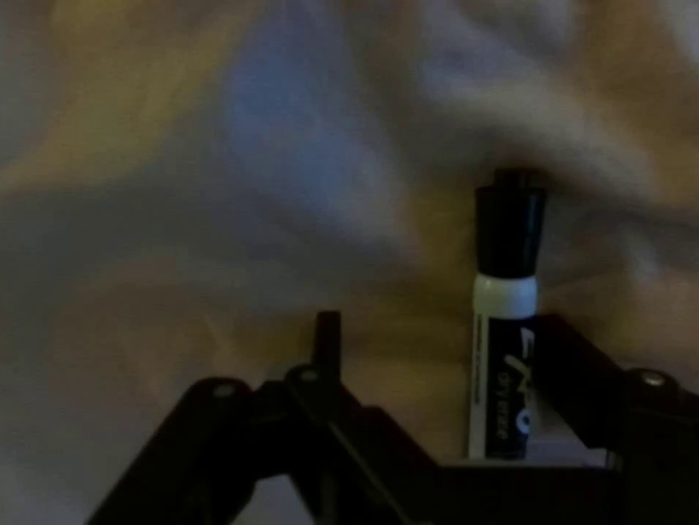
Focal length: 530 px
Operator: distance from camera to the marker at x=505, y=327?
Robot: 15.0 centimeters.
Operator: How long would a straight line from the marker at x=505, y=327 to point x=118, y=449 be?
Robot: 15.3 centimeters.
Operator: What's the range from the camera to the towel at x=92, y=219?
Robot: 17.0 centimeters.
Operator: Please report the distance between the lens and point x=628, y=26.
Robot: 13.7 centimeters.
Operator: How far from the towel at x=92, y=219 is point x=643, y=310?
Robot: 16.9 centimeters.
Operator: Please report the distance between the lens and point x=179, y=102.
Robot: 15.4 centimeters.
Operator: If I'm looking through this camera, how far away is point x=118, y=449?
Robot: 20.5 centimeters.
